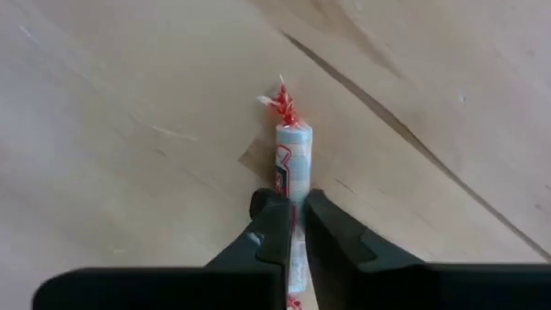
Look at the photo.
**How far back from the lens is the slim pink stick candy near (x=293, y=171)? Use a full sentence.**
In camera coordinates, the slim pink stick candy near (x=293, y=171) has a depth of 9.5cm.

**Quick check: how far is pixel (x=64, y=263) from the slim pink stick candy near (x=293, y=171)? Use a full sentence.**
As the crow flies, pixel (x=64, y=263) to the slim pink stick candy near (x=293, y=171) is 9.0cm.

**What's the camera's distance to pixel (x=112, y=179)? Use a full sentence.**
Pixel (x=112, y=179) is at a depth of 10.0cm.

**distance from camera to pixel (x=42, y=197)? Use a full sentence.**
The camera sees pixel (x=42, y=197) at a depth of 10.1cm.

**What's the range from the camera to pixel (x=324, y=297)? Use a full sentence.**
The distance from the camera to pixel (x=324, y=297) is 7.9cm.

